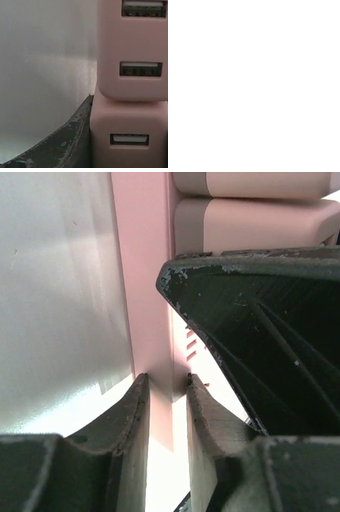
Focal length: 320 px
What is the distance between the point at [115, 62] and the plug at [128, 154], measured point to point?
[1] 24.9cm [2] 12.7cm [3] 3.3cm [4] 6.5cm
[3]
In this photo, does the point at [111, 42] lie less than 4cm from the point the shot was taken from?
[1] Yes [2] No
[2]
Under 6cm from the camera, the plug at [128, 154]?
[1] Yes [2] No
[2]
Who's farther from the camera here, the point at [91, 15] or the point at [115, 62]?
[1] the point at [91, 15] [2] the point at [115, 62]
[1]
